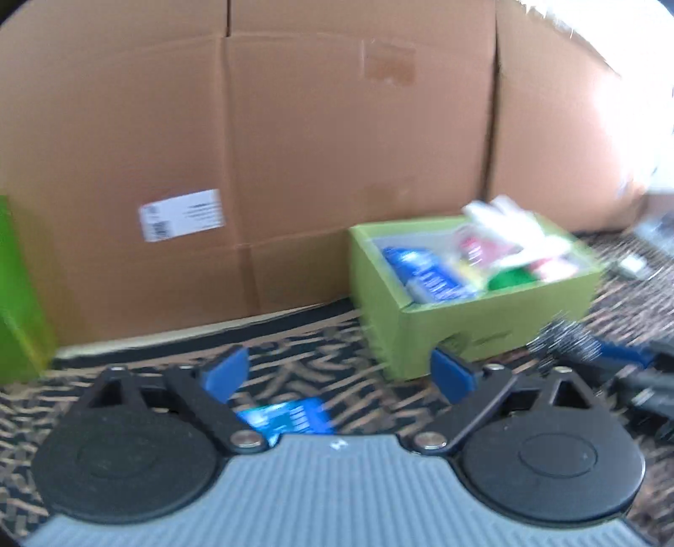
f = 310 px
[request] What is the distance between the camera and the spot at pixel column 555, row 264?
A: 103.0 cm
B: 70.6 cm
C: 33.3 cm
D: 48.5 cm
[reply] C: 33.3 cm
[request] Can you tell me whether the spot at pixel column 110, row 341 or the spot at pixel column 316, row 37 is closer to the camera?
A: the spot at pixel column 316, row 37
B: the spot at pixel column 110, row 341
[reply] A: the spot at pixel column 316, row 37
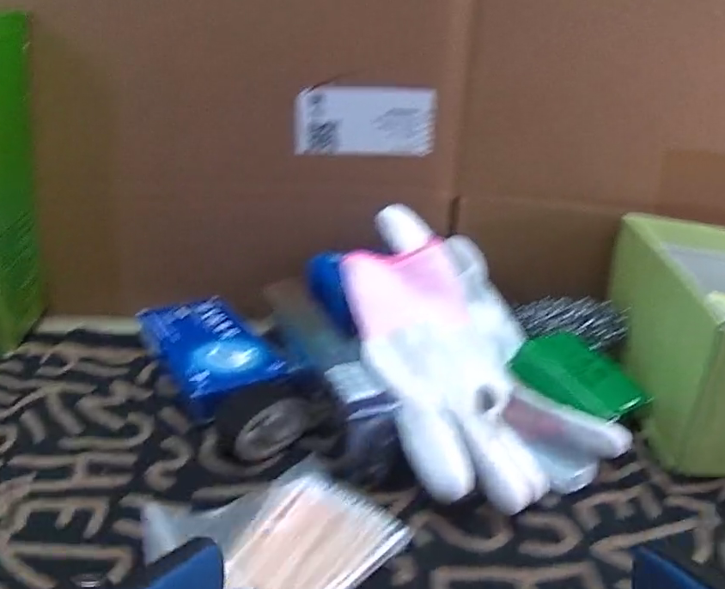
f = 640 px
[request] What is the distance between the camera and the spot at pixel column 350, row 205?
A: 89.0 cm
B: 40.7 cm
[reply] B: 40.7 cm
